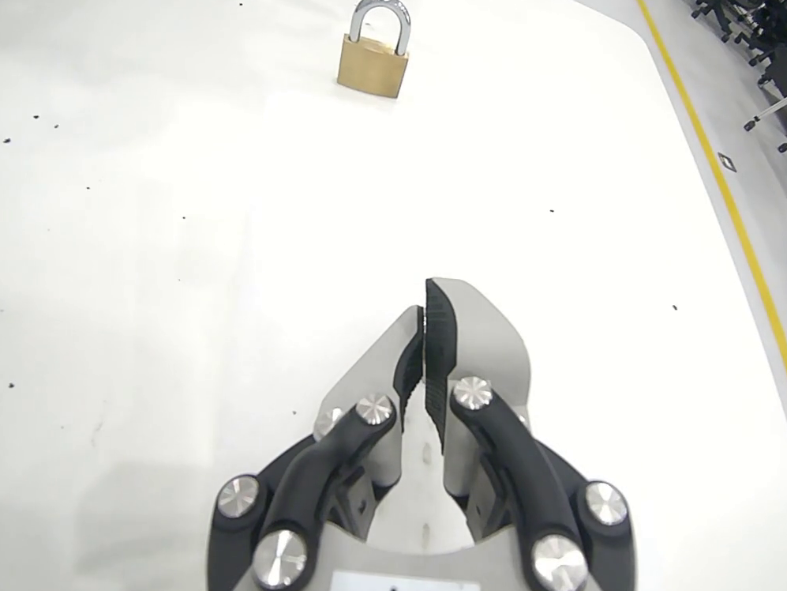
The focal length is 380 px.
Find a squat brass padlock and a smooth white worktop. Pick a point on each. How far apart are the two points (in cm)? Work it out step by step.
Squat brass padlock: pixel (374, 56), depth ≈ 25.1 cm
Smooth white worktop: pixel (133, 221), depth ≈ 18.5 cm
Difference across the image ≈ 17.2 cm
Depth difference = 25.1 - 18.5 = 6.6 cm
Distance = sqrt(difference across the image^2 + depth difference^2) = sqrt(17.2^2 + 6.6^2) = 18.4 cm
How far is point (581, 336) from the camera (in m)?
0.237
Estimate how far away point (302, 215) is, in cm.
21.4
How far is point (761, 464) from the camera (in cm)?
24.3
